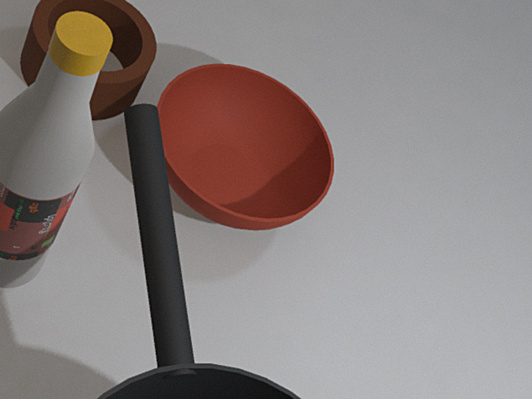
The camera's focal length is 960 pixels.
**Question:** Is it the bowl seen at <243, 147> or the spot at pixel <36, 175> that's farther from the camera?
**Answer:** My answer is the bowl seen at <243, 147>.

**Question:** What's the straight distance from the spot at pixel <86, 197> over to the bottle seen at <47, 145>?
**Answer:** roughly 18.7 centimetres

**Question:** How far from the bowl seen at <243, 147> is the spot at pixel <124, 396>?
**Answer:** Looks like 31.0 centimetres.

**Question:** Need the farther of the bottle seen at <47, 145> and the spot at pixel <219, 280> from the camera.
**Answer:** It's the spot at pixel <219, 280>.

